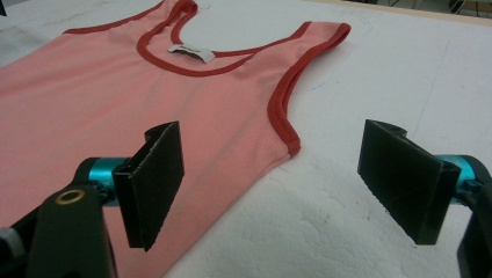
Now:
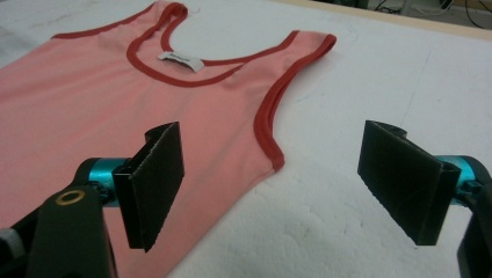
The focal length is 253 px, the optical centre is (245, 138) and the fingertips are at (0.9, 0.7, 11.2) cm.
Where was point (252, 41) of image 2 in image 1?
[263, 33]
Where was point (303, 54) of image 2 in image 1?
[317, 42]
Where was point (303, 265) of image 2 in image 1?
[324, 253]
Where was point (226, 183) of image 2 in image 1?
[240, 168]
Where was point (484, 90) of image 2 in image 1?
out of view
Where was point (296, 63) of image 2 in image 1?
[309, 50]
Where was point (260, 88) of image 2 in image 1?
[273, 76]
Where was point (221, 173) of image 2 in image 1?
[233, 157]
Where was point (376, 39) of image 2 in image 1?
[391, 30]
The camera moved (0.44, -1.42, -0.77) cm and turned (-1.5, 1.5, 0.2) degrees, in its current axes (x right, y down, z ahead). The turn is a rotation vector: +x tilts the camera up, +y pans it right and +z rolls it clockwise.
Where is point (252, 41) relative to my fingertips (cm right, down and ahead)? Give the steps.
Match in image 1: (263, 33)
Lens distortion: small
Corrected for the turn = (263, 33) rotated by (1.5, -1.5, -0.2) degrees = (256, 25)
Disparity in y = 25 - 41 = -16 px
Pixels from centre = 25 - 138 = -113 px
Depth = (focal length · move down - pixels from centre · move ahead) / disparity = (253 · (-1.42) - (-113) · (-0.77)) / (-16) = (-359.26 - 87.01) / (-16) = -446.27 / (-16) = 27.9 cm
Right of the camera = (x - centre x) · depth / focal length = (252 - 245) · 27.9 / 253 = 0.8 cm
Down from the camera = (y - centre y) · depth / focal length = (41 - 138) · 27.9 / 253 = -10.7 cm
Offset = (right, down, depth) - fingertips = (0.8, -10.7, 27.9) - (0.9, 0.7, 11.2) = (-0.1, -11.4, 16.7) cm
Between the fingers? no
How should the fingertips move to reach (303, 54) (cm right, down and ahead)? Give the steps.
Match in image 1: (317, 42)
Lens distortion: small
Corrected for the turn = (317, 42) rotated by (1.5, -1.5, -0.2) degrees = (310, 35)
Disparity in y = 35 - 54 = -19 px
Pixels from centre = 35 - 138 = -103 px
Depth = (focal length · move down - pixels from centre · move ahead) / disparity = (253 · (-1.42) - (-103) · (-0.77)) / (-19) = (-359.26 - 79.31) / (-19) = -438.57 / (-19) = 23.1 cm
Right of the camera ≈ 5.4 cm
Down from the camera ≈ -7.8 cm
Offset = (right, down, depth) - fingertips = (5.4, -7.8, 23.1) - (0.9, 0.7, 11.2) = (4.5, -8.5, 11.9) cm
Between the fingers? no
